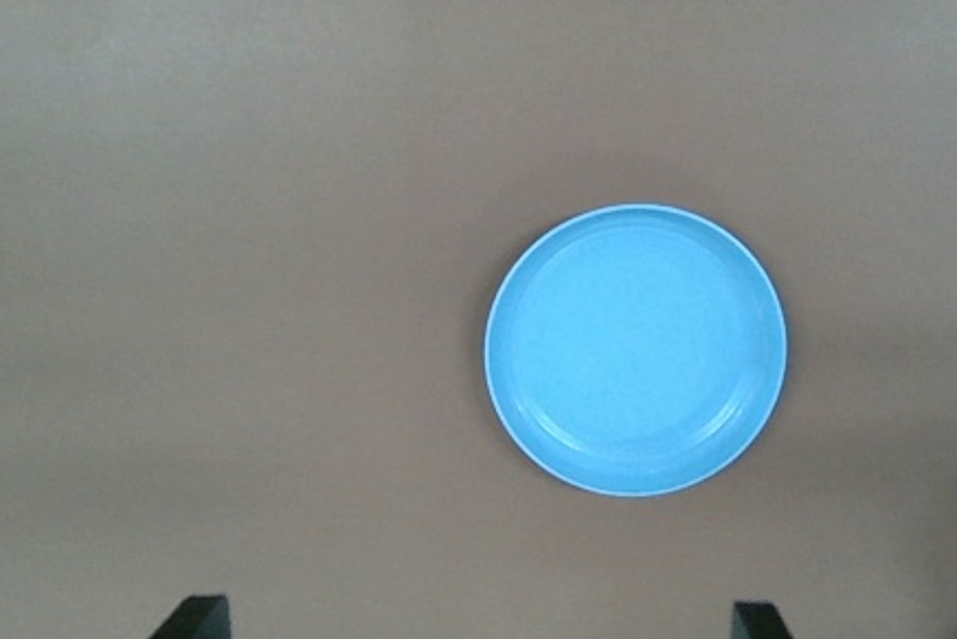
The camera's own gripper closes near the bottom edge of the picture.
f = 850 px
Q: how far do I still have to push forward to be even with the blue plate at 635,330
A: 0.416m
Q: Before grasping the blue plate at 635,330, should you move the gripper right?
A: yes
